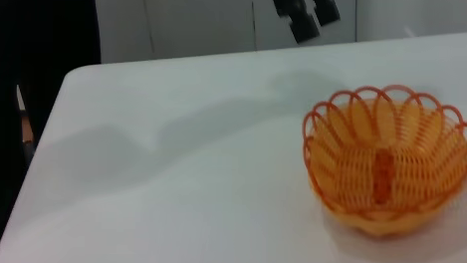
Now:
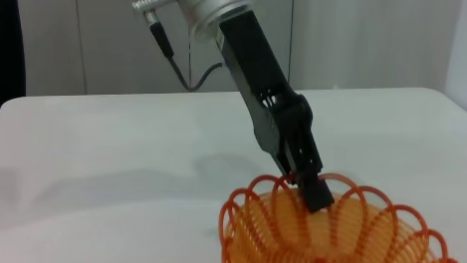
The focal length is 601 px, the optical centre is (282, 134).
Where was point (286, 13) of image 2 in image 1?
out of view
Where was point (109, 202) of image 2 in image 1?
[175, 177]
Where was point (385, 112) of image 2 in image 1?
out of view
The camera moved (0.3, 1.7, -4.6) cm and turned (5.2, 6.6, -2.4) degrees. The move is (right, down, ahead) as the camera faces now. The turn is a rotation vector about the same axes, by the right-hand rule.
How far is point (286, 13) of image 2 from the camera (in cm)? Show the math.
In image 1: out of view, so can't triangulate
Depth by eye ≈ 196.4 cm
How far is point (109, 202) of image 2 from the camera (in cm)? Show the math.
In image 1: (175, 177)
Lens distortion: small
Without the rotation = (175, 177) rotated by (-5.2, -6.6, 2.4) degrees = (97, 228)
Disparity in y = 228 - 202 = 26 px
Pixels from centre = 228 - 134 = 94 px
Depth = (focal length × move down - pixels from centre × move ahead) / disparity = (601 × 1.7 - 94 × (-4.6)) / 26 = (1021.7 - (-432.4)) / 26 = 1454.1 / 26 = 55.9 cm
